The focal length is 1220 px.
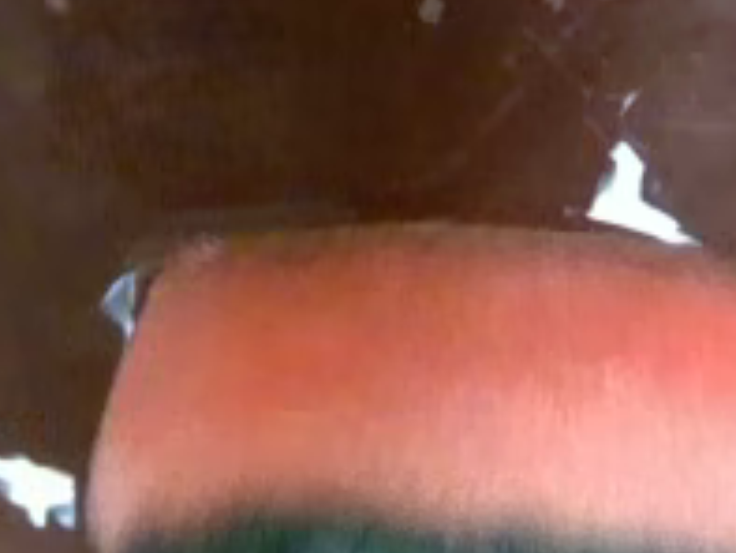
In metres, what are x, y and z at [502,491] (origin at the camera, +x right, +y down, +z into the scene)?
(0.008, 0.013, 0.070)

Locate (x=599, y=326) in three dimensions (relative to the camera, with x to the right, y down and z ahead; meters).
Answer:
(0.014, 0.003, 0.073)

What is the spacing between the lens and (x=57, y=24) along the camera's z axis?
0.244 feet

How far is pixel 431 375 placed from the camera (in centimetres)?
7.3

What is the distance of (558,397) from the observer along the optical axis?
0.234 feet

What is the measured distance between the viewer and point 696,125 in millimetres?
73

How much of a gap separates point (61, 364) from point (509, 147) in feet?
0.110

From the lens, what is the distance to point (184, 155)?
77 millimetres

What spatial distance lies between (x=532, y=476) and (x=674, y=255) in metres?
0.018

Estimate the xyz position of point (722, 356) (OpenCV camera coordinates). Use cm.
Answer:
(2.2, 0.5, 7.3)

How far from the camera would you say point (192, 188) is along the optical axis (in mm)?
78

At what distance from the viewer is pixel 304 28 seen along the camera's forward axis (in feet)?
0.240

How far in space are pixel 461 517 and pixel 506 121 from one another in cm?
2.4

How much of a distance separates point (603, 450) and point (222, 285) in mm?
26

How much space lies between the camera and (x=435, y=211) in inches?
3.04

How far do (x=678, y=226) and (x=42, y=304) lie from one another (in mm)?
41

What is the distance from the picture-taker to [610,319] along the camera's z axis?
7.4cm
